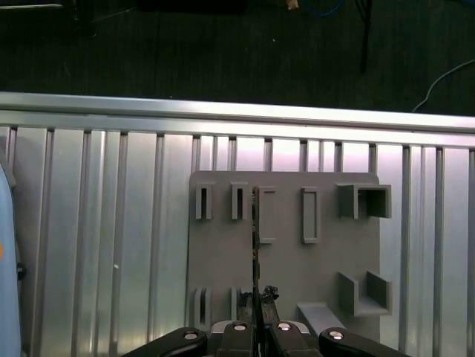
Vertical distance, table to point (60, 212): 0.0 cm
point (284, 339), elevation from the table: 22.0 cm
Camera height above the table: 32.2 cm
